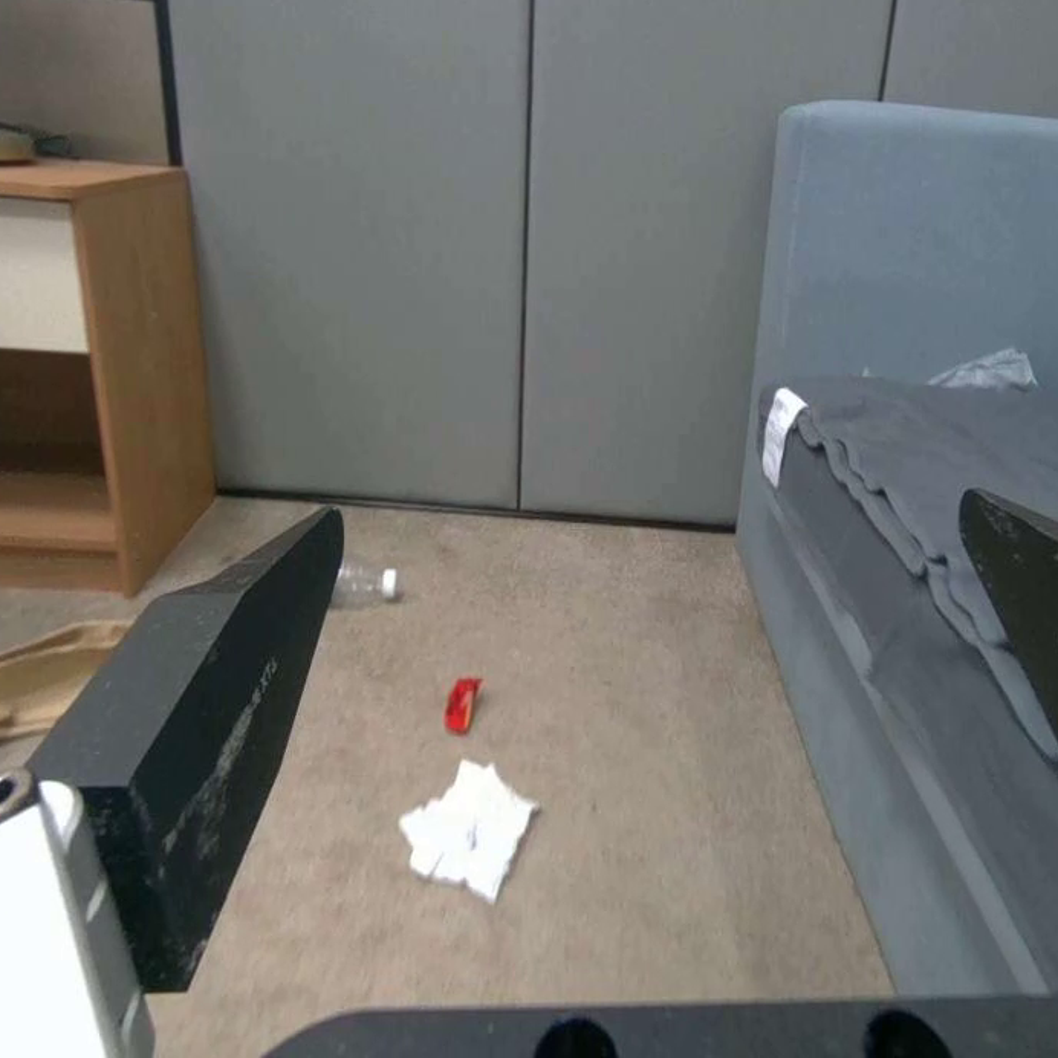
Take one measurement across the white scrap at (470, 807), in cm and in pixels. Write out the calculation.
True span ≈ 13.0 cm
Endpoints: (439, 880), (490, 764)
Span in pixels = √((490 − 439)² + (880 − 764)²) = 127 px
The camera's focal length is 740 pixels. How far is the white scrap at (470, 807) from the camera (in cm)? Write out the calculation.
Depth = focal length × true span ÷ span in pixels = 740 × 13.0 ÷ 127 = 75.7 cm
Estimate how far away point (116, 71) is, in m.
1.170
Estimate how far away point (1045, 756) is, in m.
0.434
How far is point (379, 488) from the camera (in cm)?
138.3
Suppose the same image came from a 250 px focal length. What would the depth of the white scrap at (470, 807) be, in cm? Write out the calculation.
Depth = focal length × true span ÷ span in pixels = 250 × 13.0 ÷ 127 = 25.6 cm
